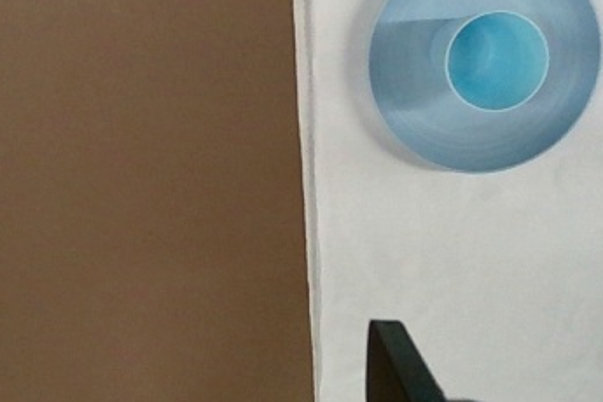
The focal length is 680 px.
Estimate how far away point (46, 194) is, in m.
0.625
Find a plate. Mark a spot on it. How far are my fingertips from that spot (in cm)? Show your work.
Where the fingertips would meet: pixel (167, 359), depth ≈ 16.4 cm
Plate: pixel (413, 98), depth ≈ 59.2 cm
Forward = object depth − fingertip depth = 59.2 − 16.4 = 42.8 cm
Right of the fingertips ≈ 18.8 cm
Down from the fingertips ≈ -6.7 cm
Straight-line distance = √(forward² + right² + down²) = √(42.8² + 18.8² + (-6.7)²) = 47.2 cm
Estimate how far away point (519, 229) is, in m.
0.619
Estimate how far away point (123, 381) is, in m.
0.656
